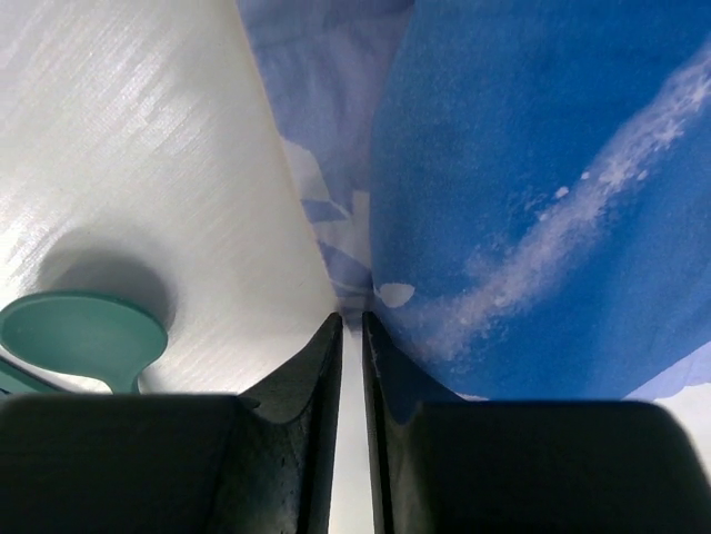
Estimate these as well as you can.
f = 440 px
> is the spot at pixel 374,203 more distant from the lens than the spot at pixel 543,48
yes
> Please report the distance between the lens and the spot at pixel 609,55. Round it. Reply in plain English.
It's 8cm away.
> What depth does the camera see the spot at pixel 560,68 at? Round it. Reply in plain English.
The spot at pixel 560,68 sits about 8cm away.
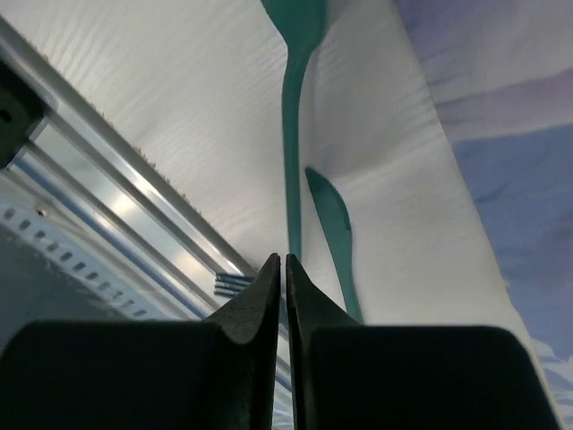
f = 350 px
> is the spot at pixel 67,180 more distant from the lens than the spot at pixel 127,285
no
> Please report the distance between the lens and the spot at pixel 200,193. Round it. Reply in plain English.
It's 18cm away.
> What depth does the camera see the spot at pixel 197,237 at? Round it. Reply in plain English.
The spot at pixel 197,237 sits about 20cm away.
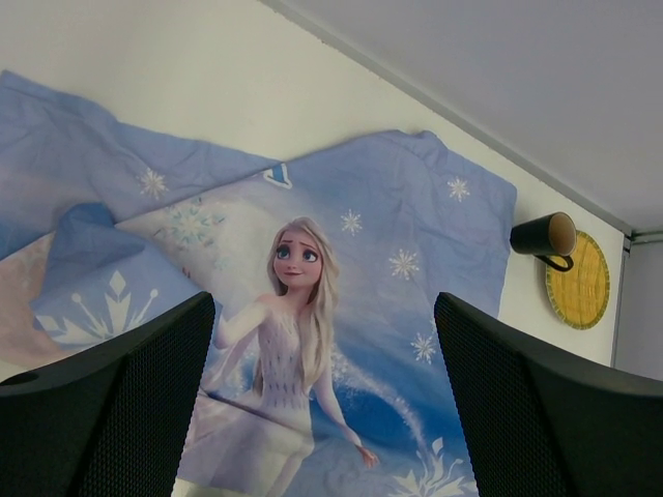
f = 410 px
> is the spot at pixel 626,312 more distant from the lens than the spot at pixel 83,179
yes
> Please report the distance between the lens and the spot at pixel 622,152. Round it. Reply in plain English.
It's 65cm away.
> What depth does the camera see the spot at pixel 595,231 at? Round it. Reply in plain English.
The spot at pixel 595,231 sits about 80cm away.
